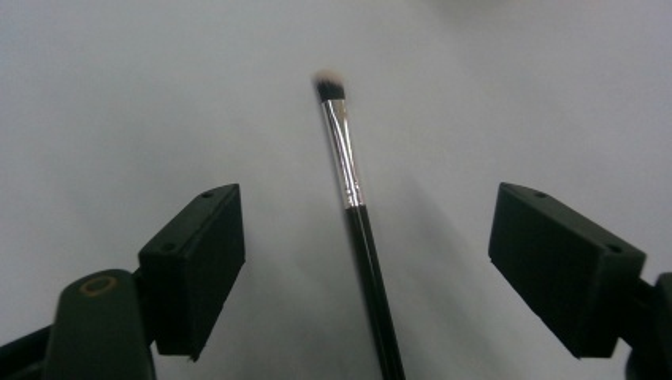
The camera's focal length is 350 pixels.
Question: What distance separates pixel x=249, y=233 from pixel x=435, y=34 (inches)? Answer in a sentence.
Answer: Pixel x=249, y=233 and pixel x=435, y=34 sit about 4.2 inches from each other.

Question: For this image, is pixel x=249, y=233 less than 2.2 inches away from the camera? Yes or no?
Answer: no

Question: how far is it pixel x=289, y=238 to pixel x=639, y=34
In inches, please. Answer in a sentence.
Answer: Pixel x=639, y=34 lies at a distance from pixel x=289, y=238 of about 6.5 inches.

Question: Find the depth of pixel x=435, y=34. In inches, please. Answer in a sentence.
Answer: In camera coordinates, pixel x=435, y=34 has a depth of 5.5 inches.

